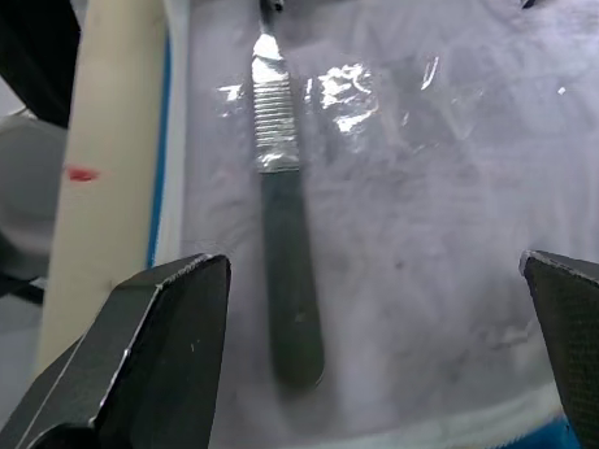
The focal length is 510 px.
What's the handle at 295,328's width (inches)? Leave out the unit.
0.4
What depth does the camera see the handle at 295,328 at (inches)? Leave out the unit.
4.2
